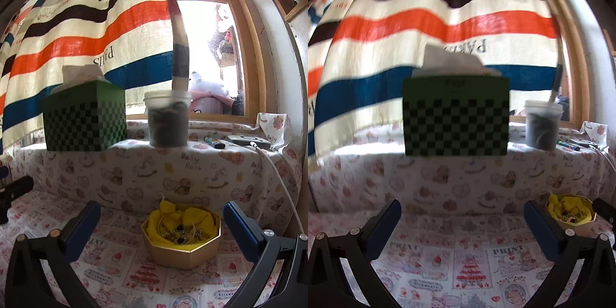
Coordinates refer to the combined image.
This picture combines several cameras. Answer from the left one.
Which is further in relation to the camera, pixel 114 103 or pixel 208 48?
pixel 208 48

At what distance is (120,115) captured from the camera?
330mm

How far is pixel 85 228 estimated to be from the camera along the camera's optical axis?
0.078 meters

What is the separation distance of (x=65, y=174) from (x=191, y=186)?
301 millimetres

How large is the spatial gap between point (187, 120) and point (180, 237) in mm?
209

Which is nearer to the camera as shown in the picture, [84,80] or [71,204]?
[84,80]

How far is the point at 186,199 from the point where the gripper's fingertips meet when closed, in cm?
15.4

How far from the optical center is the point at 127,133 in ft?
1.225

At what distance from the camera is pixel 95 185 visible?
0.998 feet

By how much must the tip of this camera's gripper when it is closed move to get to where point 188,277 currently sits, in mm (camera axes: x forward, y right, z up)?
(5, 33, -118)

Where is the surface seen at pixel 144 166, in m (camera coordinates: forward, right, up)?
(0.266, -0.016, -0.024)

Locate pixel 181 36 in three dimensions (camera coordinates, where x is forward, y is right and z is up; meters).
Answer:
(0.195, 0.045, 0.214)

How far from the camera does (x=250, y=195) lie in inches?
9.14

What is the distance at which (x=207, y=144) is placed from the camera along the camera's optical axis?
0.282m

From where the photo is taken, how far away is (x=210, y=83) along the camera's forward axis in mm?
386

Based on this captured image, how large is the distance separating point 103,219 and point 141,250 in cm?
11.5

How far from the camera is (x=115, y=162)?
0.276 meters

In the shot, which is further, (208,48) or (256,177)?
(208,48)

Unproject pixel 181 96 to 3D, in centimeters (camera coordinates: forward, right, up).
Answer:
(24.0, 4.7, 10.2)

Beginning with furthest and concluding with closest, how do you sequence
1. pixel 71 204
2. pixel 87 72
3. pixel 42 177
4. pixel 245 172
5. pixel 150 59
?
pixel 42 177
pixel 71 204
pixel 87 72
pixel 150 59
pixel 245 172

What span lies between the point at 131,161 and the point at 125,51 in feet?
0.812

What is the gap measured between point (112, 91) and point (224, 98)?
0.326 m

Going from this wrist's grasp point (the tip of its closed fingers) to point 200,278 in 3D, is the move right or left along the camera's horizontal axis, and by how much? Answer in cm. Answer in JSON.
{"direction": "right", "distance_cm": 4.8}

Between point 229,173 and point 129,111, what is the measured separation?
31.4 cm

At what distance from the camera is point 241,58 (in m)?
0.307

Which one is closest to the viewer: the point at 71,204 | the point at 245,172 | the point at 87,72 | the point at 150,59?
the point at 245,172

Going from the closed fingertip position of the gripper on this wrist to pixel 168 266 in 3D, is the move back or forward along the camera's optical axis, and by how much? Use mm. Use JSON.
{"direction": "forward", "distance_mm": 27}
